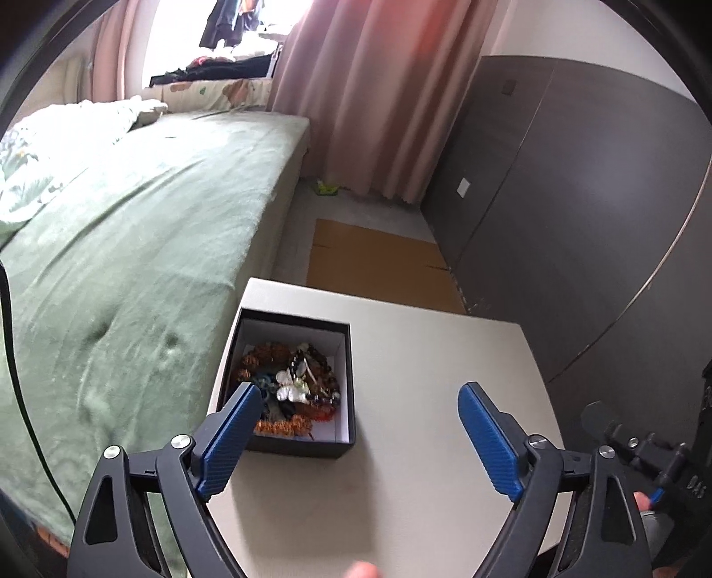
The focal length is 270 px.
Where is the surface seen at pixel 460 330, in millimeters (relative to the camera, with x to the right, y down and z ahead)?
(146, 30, 375)

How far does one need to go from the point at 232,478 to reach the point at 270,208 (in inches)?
20.56

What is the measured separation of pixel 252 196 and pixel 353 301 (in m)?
0.34

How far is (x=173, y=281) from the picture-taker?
29.5 centimetres

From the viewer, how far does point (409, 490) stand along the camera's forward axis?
21.1 centimetres

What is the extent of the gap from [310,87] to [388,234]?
937 mm

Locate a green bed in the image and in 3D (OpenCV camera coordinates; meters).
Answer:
(134, 249), at (-0.344, -0.092, 0.308)

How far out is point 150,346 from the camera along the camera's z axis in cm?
23.0

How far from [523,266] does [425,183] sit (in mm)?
1002

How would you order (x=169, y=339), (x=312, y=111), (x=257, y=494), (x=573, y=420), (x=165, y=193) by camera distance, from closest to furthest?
1. (x=257, y=494)
2. (x=169, y=339)
3. (x=165, y=193)
4. (x=573, y=420)
5. (x=312, y=111)

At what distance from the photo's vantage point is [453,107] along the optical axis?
1167 millimetres

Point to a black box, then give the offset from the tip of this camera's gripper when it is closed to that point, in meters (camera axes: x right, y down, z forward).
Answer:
[349, 391], offset (-0.007, 0.031, 0.081)

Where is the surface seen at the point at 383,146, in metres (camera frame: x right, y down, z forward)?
(0.140, -0.913, 1.342)

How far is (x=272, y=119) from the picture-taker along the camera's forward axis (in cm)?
103.9

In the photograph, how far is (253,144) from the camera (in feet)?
2.41

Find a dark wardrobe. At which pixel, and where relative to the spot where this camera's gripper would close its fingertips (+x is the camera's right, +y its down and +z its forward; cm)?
[579, 200], offset (64.8, -35.5, 43.3)

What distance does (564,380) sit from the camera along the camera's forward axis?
0.58 m

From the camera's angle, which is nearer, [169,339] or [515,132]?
[169,339]

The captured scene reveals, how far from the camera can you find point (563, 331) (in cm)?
61.6

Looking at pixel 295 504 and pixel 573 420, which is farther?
pixel 573 420
